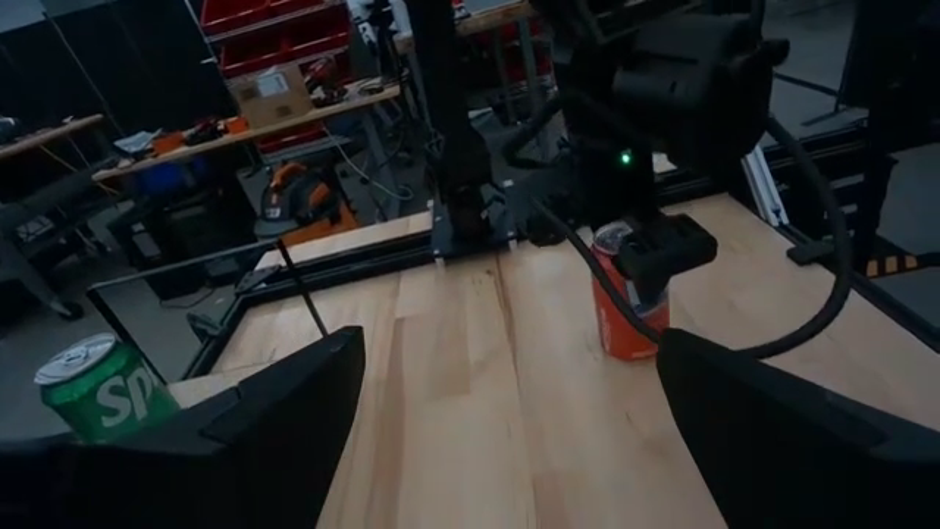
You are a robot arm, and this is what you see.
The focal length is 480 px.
<question>To bring the green can seen at 103,390 to the red can seen at 627,346, should the robot move it toward the left or the right side of the image?</question>
<answer>Right.</answer>
<question>which way vertically in the image should the gripper go to move toward the green can seen at 103,390, down or up?</question>
<answer>Down.</answer>
